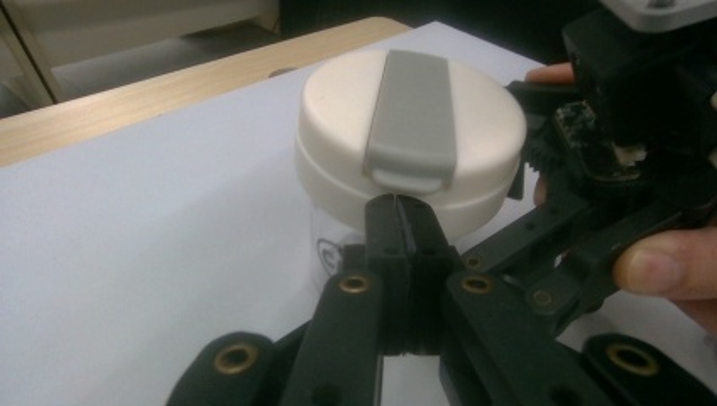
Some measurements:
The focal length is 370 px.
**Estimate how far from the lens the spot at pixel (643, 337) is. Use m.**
about 0.202 m

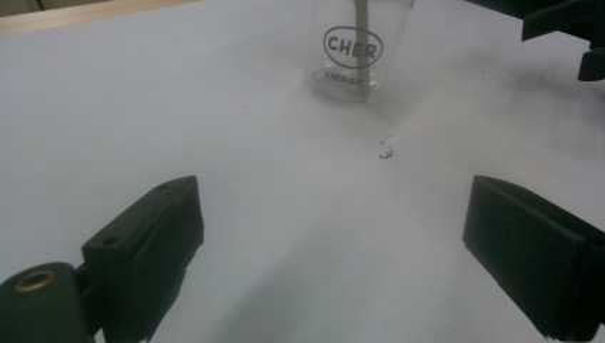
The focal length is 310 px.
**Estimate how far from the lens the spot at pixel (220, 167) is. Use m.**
about 0.198 m

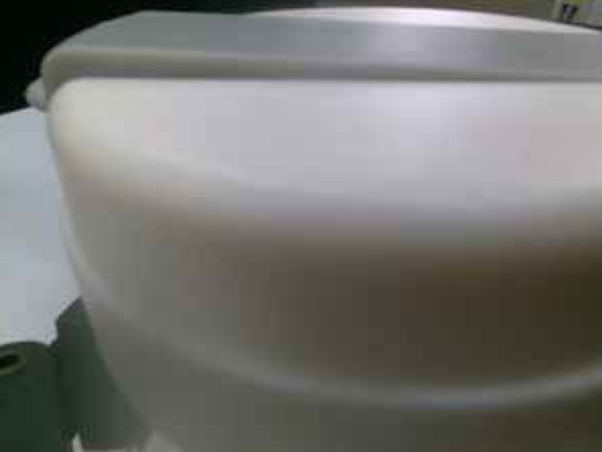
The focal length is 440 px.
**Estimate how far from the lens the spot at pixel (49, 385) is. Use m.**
about 0.059 m

